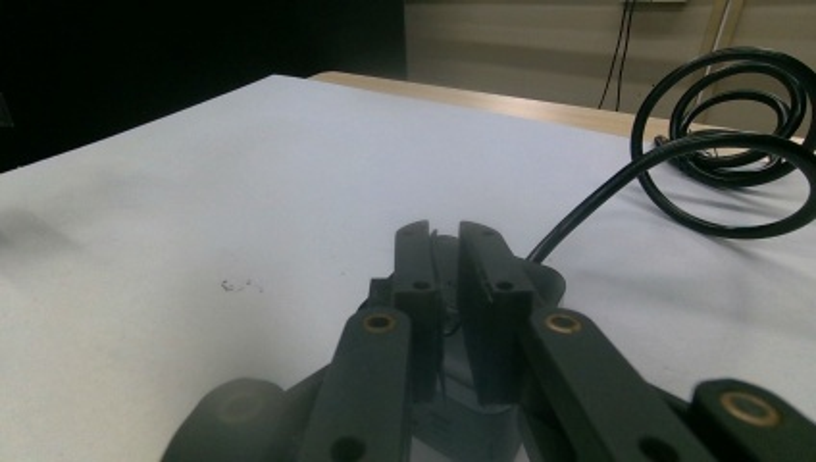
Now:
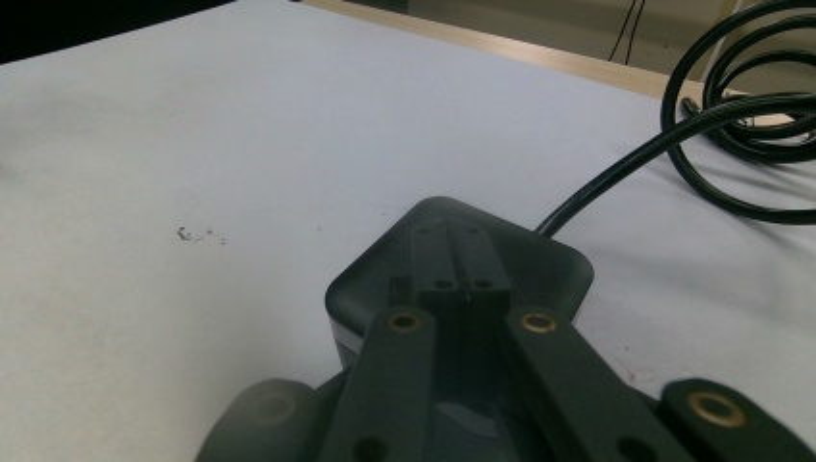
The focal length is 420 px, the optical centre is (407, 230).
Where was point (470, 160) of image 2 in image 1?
[469, 205]
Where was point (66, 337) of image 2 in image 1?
[135, 378]
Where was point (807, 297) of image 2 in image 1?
[771, 300]
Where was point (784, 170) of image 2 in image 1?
[748, 193]
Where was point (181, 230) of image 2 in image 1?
[224, 282]
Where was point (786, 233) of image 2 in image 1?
[751, 248]
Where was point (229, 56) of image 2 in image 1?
[253, 131]
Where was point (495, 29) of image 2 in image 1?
[491, 84]
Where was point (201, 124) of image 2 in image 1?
[233, 191]
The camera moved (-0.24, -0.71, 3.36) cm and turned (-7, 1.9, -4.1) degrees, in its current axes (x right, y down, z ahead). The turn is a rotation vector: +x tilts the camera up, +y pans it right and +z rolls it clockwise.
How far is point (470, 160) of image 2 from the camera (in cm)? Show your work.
Match in image 1: (469, 205)
Lens distortion: small
Corrected for the turn = (469, 205) rotated by (7, -1.9, 4.1) degrees = (459, 157)
Parallax in x = 459 - 470 = -11 px
Pixels from centre = 459 - 407 = 52 px
Depth = (focal length · move right - pixels from centre · move ahead) / parallax = (420 · (-0.24) - 52 · 3.36) / (-11) = (-100.8 - 174.72) / (-11) = -275.52 / (-11) = 25.0 cm
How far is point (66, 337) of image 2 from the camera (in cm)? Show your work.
Match in image 1: (135, 378)
Lens distortion: small
Corrected for the turn = (135, 378) rotated by (7, -1.9, 4.1) degrees = (116, 305)
Parallax in x = 116 - 66 = 50 px
Pixels from centre = 116 - 407 = -291 px
Depth = (focal length · move right - pixels from centre · move ahead) / parallax = (420 · (-0.24) - (-291) · 3.36) / 50 = (-100.8 - (-977.76)) / 50 = 876.96 / 50 = 17.5 cm
